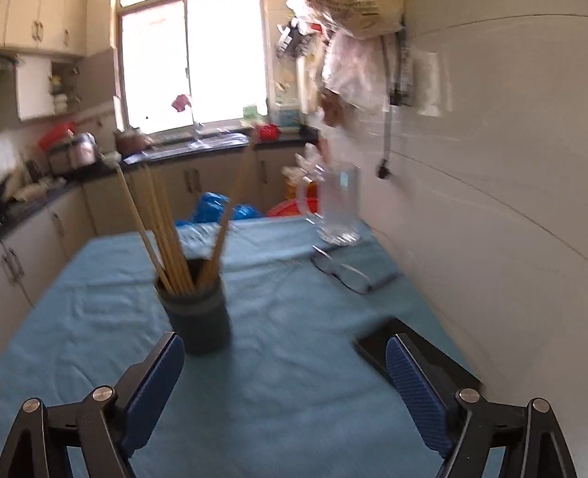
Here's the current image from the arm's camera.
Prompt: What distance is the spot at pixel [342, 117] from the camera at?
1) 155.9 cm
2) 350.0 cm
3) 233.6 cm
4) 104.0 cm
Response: 4

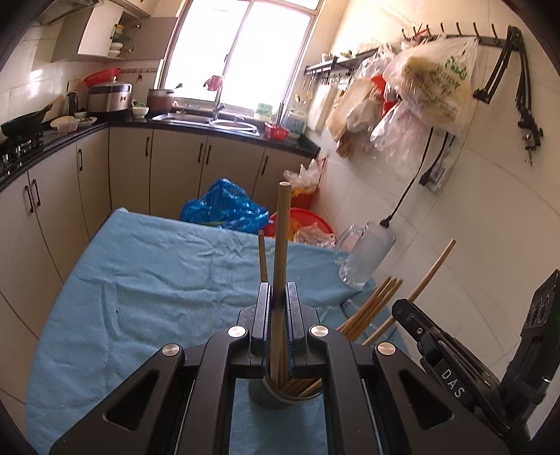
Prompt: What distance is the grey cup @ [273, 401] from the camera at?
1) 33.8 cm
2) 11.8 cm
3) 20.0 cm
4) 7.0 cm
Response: 3

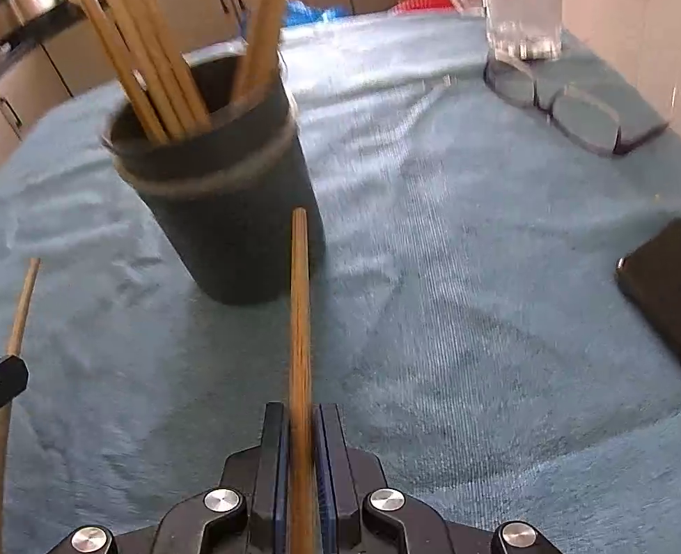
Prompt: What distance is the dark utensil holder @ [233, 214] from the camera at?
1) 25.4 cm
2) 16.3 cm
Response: 2

